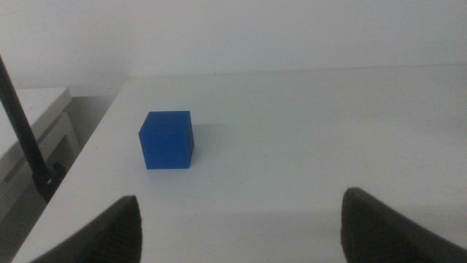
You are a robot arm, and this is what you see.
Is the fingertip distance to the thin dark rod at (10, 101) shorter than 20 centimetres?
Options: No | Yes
No
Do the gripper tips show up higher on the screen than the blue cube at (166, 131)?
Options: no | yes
no
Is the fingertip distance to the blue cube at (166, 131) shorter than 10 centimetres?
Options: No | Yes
No
